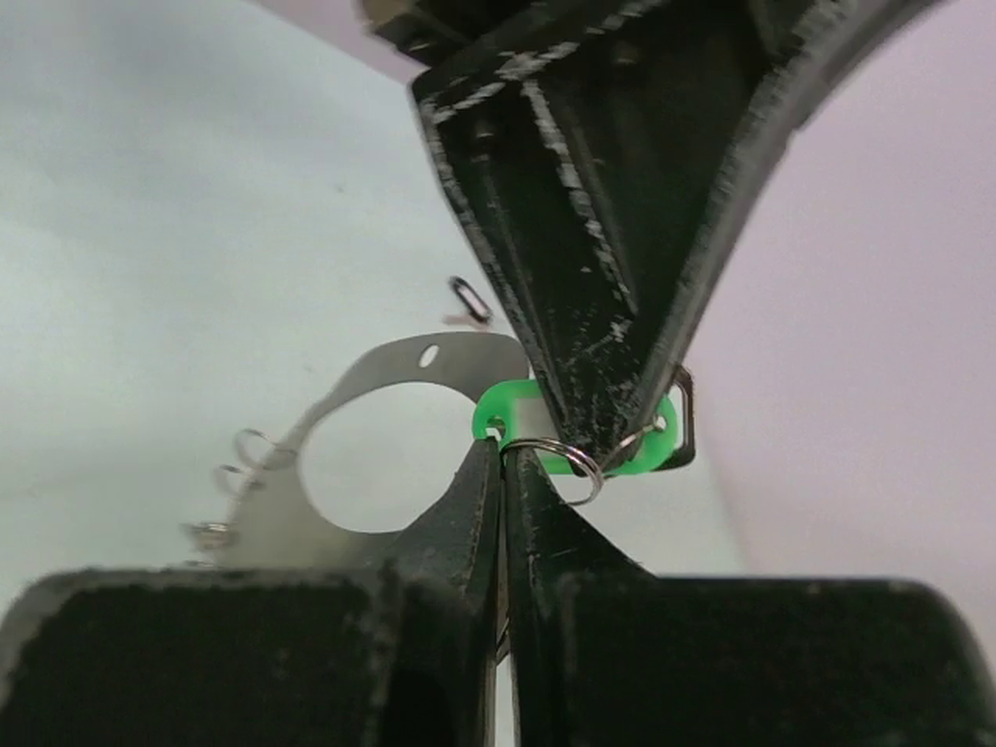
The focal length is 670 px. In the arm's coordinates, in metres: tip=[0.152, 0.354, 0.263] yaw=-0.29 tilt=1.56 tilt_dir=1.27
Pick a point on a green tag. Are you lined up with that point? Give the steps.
Green tag: at (511, 405)
Going straight down, the gripper lands at: (139, 674)
Gap right in the picture ~ 0.003 m
Gap up in the picture ~ 0.014 m
Picture right, in the arm's axes = (cos(yaw), sin(yaw)) = (cos(-0.29), sin(-0.29)) = (0.958, -0.286)
Picture up, in the arm's axes = (-sin(yaw), cos(yaw)) = (0.286, 0.958)
Move = gap right * picture right + gap up * picture up = 0.003 * (0.958, -0.286) + 0.014 * (0.286, 0.958) = (0.007, 0.013) m
Goal = tip + move = (0.152, 0.354) + (0.007, 0.013) = (0.159, 0.367) m
Distance to move = sqrt(0.007**2 + 0.013**2) = 0.015 m
Lined up (within 0.02 m)? 0.015 < 0.02, so yes
